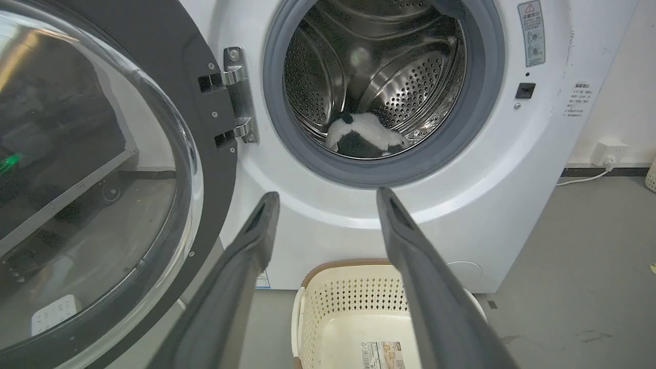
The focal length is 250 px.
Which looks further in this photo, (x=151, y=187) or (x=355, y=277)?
(x=355, y=277)

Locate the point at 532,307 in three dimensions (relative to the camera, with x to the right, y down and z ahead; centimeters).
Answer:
(48.6, 30.3, 56.1)

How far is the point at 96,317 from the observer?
0.818 ft

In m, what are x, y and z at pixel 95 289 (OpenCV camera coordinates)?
(-0.257, 0.125, 0.269)

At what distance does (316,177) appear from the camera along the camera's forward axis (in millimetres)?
446

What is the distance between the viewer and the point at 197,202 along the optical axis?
0.24m

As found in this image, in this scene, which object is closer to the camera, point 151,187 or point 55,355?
point 55,355

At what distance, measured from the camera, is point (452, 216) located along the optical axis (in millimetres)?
446

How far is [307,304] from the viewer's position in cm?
47.6

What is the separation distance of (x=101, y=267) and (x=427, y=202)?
479 millimetres

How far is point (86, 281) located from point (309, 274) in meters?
0.33

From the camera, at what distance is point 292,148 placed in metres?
0.41

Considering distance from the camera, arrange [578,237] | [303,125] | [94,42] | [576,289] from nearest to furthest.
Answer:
1. [94,42]
2. [303,125]
3. [576,289]
4. [578,237]

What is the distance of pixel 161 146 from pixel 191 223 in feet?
0.29

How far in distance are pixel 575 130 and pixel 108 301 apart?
2.120 ft

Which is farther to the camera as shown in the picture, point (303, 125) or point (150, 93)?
point (303, 125)

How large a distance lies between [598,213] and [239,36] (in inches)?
46.66

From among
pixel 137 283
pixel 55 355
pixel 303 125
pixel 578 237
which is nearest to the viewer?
pixel 55 355

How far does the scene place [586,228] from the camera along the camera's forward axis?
0.75 m

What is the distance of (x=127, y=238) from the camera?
288 mm

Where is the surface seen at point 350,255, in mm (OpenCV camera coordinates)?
(52, 161, 516)

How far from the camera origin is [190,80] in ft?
0.92

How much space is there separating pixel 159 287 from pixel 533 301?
76.0 centimetres
